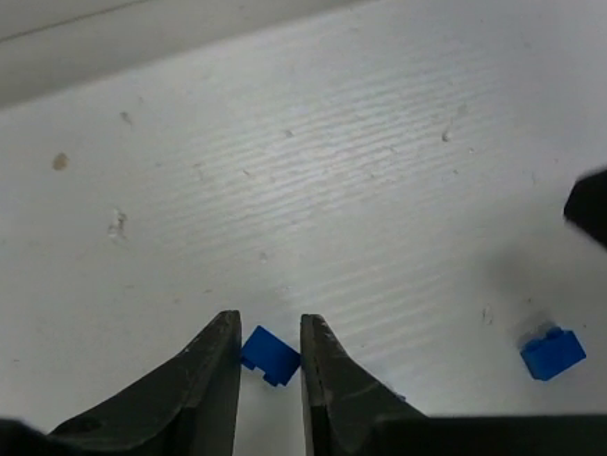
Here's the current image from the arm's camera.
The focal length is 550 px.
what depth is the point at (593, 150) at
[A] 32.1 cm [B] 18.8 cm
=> B
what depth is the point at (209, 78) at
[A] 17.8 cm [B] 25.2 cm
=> A
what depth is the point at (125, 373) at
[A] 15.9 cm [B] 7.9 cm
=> A
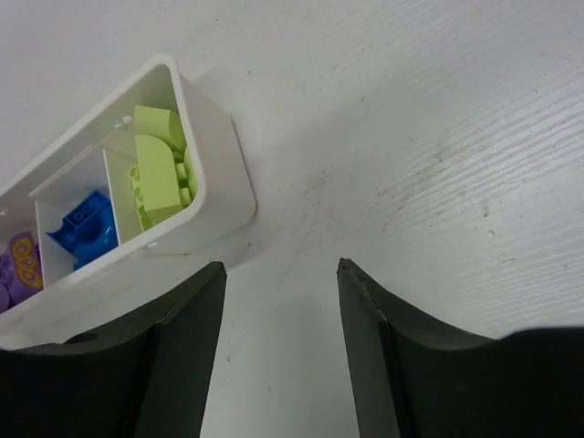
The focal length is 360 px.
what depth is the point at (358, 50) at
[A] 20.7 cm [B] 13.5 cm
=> A
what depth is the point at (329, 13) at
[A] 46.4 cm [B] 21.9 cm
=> B
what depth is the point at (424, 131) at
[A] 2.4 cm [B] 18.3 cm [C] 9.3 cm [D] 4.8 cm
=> B
